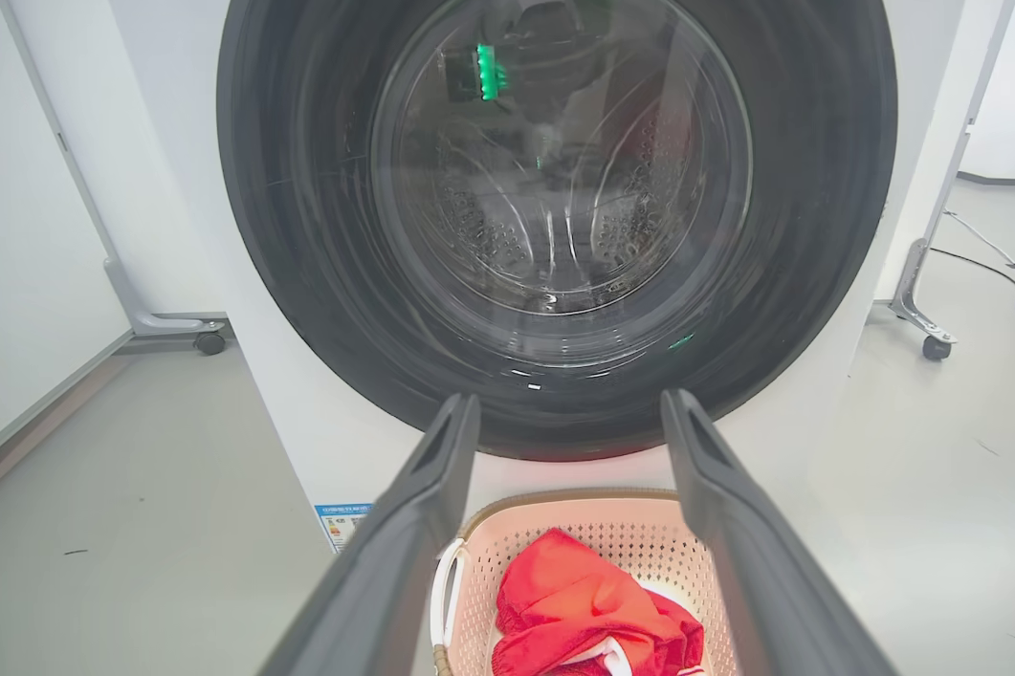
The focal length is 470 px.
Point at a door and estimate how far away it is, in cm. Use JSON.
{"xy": [811, 179], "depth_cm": 32.9}
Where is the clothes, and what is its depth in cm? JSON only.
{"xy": [571, 609], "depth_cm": 41.2}
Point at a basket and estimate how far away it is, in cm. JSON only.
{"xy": [571, 494], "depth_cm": 49.8}
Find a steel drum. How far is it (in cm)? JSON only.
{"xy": [542, 226], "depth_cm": 41.6}
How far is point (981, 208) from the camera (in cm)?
207.8
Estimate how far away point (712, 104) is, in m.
0.341
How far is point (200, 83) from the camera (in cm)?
30.4
